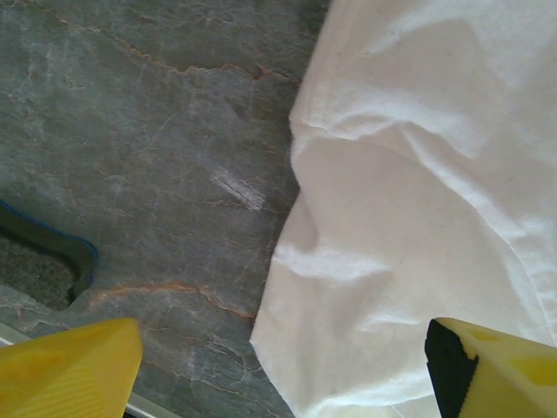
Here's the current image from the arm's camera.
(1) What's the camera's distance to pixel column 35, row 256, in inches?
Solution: Roughly 6.6 inches.
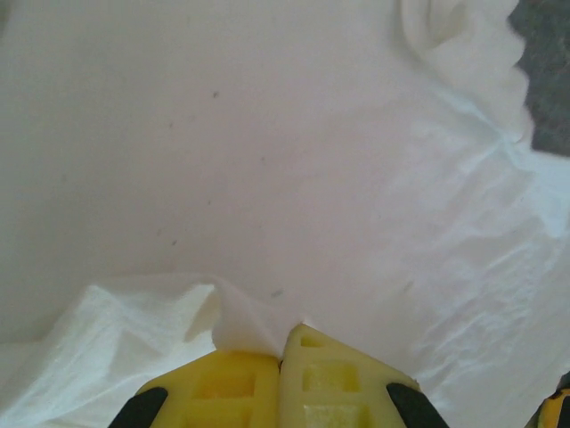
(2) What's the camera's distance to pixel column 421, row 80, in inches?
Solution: Roughly 6.7 inches.
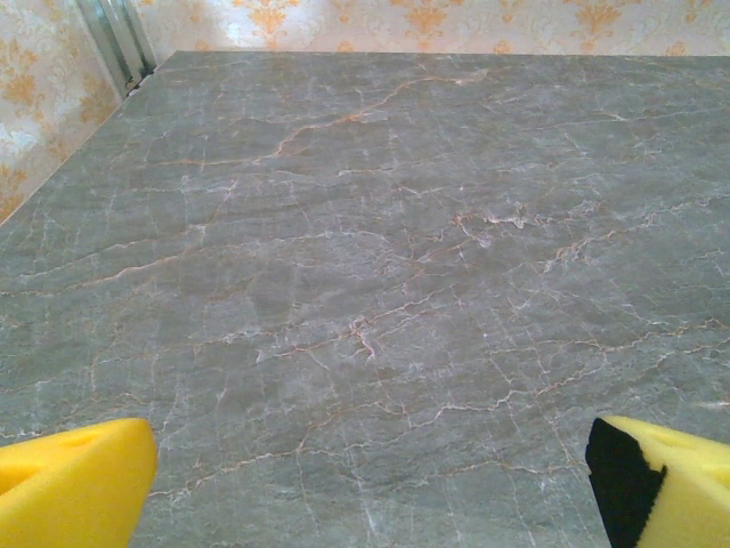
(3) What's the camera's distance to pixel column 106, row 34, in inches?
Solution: Roughly 16.1 inches.
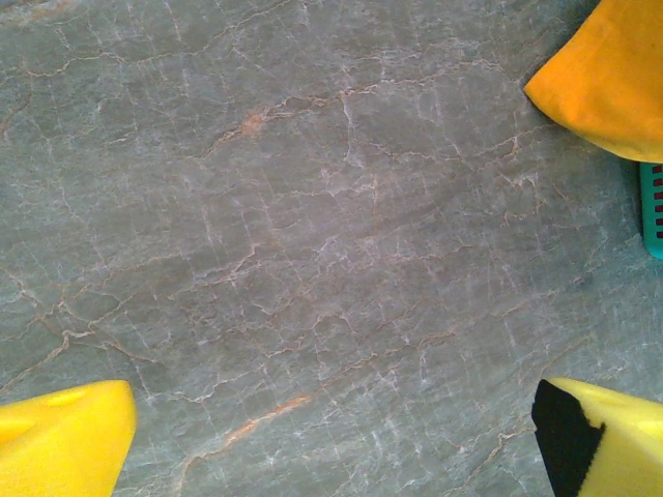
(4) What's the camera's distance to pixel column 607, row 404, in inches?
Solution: Roughly 3.0 inches.
